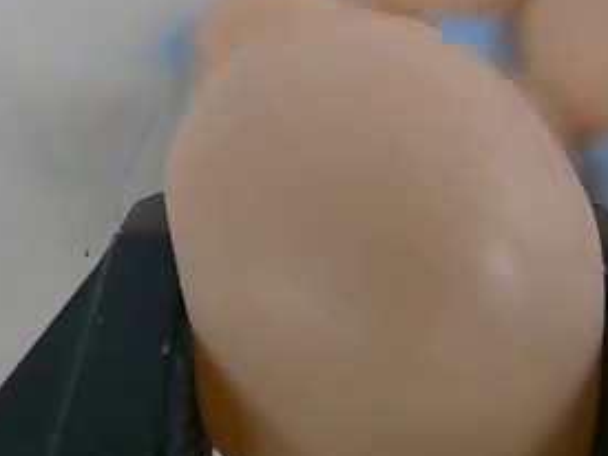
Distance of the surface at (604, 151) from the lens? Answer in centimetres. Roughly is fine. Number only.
15
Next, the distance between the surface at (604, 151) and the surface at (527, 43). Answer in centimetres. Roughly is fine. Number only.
3
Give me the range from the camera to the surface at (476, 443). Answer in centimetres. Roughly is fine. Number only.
6
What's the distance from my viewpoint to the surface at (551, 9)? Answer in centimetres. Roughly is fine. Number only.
17
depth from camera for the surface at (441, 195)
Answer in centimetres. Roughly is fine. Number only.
6
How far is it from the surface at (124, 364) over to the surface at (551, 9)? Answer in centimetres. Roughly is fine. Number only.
13
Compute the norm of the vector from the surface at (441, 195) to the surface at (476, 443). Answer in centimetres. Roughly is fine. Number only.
2
